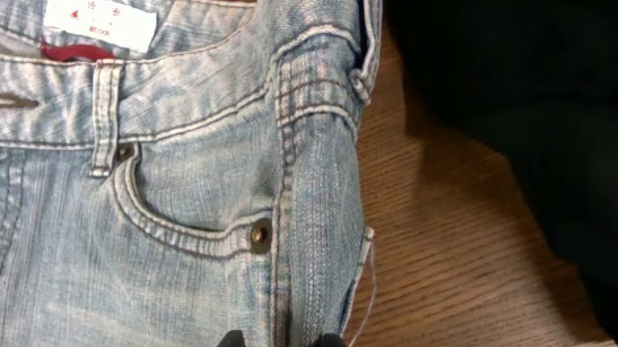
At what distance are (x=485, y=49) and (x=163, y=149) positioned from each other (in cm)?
13.5

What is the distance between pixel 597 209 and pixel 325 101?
84mm

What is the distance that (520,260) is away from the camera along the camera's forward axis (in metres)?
0.186

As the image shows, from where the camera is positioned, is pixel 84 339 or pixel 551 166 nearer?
pixel 551 166

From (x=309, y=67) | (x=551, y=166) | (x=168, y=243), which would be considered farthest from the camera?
(x=168, y=243)

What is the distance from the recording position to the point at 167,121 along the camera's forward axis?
182 millimetres

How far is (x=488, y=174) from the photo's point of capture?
0.617ft

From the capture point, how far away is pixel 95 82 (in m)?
0.186

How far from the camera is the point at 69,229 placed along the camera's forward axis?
0.625 feet

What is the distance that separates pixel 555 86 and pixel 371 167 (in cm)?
7.6

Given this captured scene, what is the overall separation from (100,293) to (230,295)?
0.065m

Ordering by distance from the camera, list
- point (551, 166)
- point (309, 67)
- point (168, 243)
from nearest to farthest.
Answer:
point (309, 67) < point (551, 166) < point (168, 243)

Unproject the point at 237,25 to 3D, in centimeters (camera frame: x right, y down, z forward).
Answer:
(-3.1, -6.4, 18.8)

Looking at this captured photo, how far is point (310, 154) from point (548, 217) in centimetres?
8.4

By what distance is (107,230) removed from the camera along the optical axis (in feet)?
0.613

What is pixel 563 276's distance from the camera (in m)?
0.185

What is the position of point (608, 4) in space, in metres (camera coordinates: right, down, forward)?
(0.085, -0.048, 0.127)

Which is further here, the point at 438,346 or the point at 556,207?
the point at 438,346

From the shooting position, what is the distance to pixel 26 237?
0.632 feet

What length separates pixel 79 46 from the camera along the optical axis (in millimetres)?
191

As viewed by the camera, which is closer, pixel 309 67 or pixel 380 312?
pixel 309 67

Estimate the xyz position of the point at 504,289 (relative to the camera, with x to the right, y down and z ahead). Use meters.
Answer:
(0.085, 0.051, 0.187)

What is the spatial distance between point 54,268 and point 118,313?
0.038 metres
